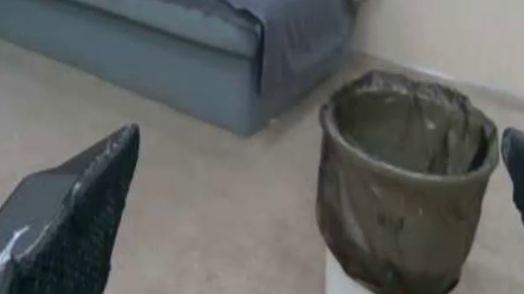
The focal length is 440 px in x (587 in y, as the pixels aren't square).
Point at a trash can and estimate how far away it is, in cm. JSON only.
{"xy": [411, 151], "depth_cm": 74.0}
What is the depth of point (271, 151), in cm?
108.2
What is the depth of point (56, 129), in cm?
106.1
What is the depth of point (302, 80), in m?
1.259
